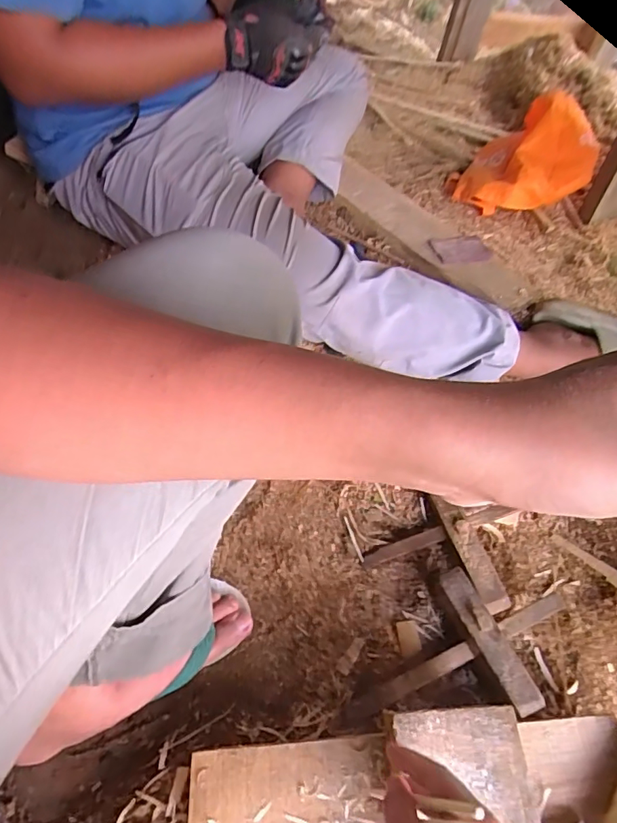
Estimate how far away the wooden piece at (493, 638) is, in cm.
51.6
